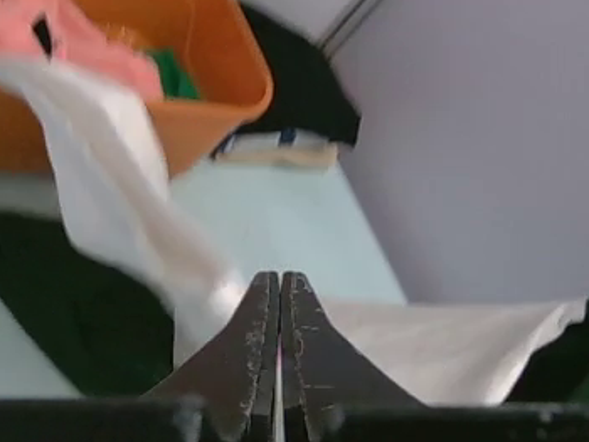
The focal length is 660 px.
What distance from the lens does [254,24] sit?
3.079 ft

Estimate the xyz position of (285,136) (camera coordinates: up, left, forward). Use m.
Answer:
(0.119, 0.015, 0.907)

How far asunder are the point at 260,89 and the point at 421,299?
1.420 ft

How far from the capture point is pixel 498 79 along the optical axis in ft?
2.994

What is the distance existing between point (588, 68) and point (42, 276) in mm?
688

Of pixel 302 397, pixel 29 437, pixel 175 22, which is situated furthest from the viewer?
pixel 175 22

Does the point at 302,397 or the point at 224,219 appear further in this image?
the point at 224,219

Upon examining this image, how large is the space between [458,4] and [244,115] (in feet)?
1.413

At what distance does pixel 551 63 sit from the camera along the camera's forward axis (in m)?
0.859

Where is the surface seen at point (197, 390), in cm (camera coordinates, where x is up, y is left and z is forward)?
(-2.1, 1.2, 8.3)

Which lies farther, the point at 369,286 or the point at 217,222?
the point at 369,286

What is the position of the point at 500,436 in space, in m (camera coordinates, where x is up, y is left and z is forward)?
(-0.011, -0.010, 0.034)

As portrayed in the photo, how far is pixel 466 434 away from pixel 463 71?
3.192 ft

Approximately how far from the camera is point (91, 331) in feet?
2.047

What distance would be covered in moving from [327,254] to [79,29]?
1.438ft

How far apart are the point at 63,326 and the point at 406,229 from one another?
1.908 ft

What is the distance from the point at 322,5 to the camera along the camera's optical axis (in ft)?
3.419

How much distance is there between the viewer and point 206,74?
84.7cm

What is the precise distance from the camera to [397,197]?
104.1 cm

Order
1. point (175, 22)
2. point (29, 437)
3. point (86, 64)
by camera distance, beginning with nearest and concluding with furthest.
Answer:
point (29, 437), point (86, 64), point (175, 22)

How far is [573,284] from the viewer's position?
2.804 ft

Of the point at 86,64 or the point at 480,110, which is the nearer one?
the point at 86,64

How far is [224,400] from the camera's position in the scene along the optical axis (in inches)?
3.10
